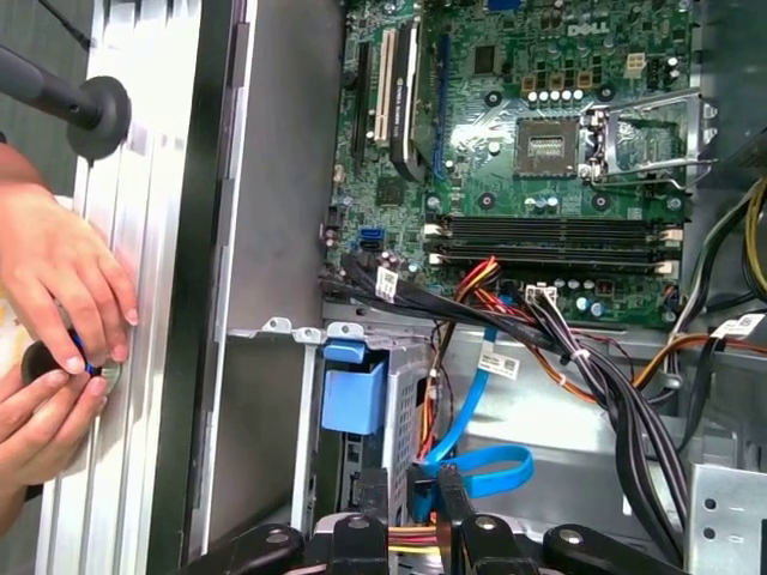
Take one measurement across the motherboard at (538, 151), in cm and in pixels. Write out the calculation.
True size: about 24.3 cm
Opposite edges: (338, 131), (688, 167)
Size in the image = sqrt((688 - 338)^2 + (167 - 131)^2) = 352 px
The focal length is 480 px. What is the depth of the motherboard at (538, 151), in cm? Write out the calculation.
Depth = focal length * true size / size in the image = 480 * 24.3 / 352 = 33.1 cm
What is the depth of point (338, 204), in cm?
36.6
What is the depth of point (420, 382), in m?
0.269
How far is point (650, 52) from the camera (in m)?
0.308
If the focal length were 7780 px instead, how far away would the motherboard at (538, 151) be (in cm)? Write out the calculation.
Depth = focal length * true size / size in the image = 7780 * 24.3 / 352 = 537.1 cm
